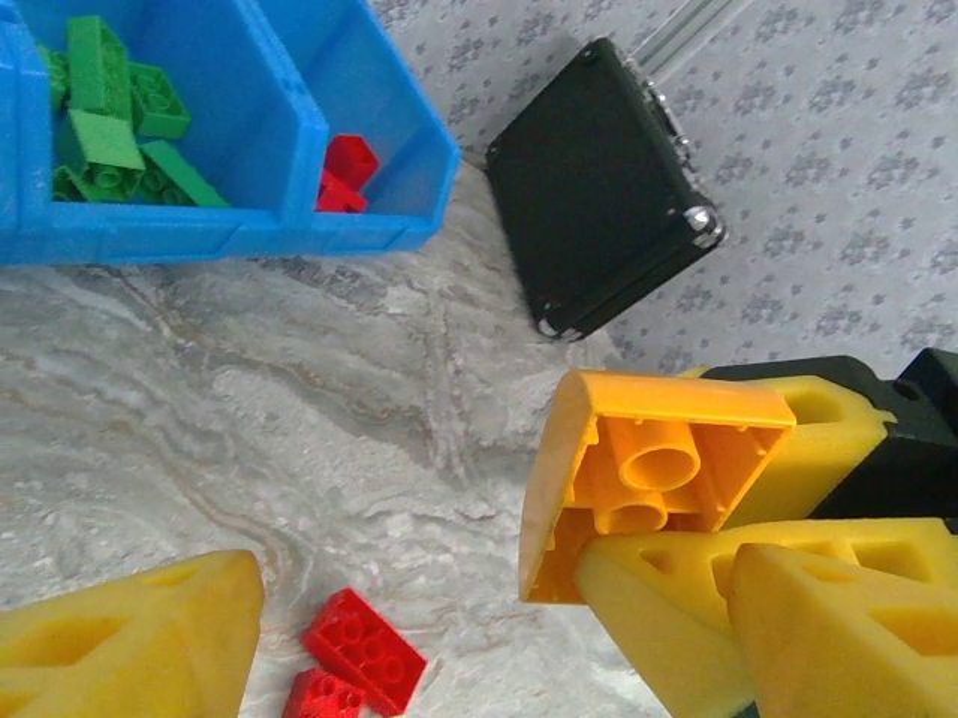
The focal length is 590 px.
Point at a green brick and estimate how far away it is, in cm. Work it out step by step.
Location: (160, 115)
Opposite edges: (133, 102), (180, 99)
Span in pixels = √((180 - 133)² + (102 - 99)²) = 47 px
Actual span ≈ 3.3 cm
Depth = focal length · actual span / span in pixels = 590 · 3.3 / 47 = 41.4 cm
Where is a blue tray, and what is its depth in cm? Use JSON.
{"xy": [274, 75], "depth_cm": 35.7}
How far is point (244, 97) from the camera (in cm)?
37.5
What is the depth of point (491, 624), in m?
0.400
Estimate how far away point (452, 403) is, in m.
0.491
